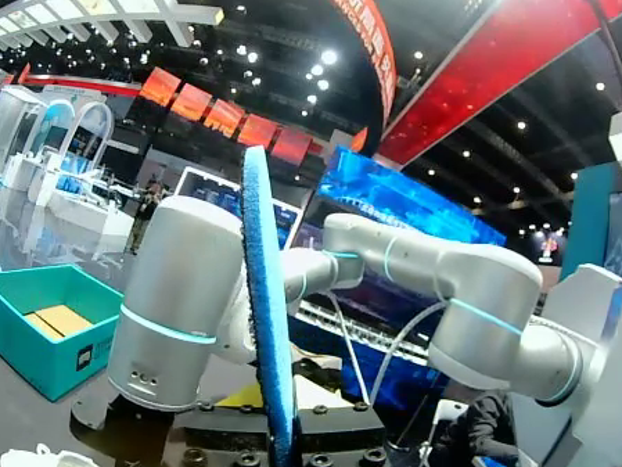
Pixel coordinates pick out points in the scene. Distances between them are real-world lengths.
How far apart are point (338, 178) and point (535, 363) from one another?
2.199 meters

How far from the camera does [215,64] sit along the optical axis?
5.687m

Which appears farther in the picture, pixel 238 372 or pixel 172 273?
pixel 238 372

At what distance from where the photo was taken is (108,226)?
416.0 cm

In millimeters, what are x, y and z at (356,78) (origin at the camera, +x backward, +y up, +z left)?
(-4732, 2817, -835)

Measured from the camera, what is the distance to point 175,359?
0.201m

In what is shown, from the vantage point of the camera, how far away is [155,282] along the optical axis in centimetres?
20.4

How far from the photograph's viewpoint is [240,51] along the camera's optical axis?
515.0 cm

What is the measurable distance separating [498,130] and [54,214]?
808.5cm

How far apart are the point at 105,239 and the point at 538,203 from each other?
879.7 cm

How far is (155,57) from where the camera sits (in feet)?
18.487

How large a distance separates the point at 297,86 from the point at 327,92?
70.5 cm

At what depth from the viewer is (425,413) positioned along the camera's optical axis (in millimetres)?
2174

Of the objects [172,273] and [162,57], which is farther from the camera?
[162,57]

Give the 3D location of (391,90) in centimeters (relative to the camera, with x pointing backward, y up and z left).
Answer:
(-463.7, 255.6, -142.1)

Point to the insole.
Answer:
[259, 287]

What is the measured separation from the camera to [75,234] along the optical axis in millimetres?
3496

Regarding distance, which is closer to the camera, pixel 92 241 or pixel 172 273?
pixel 172 273
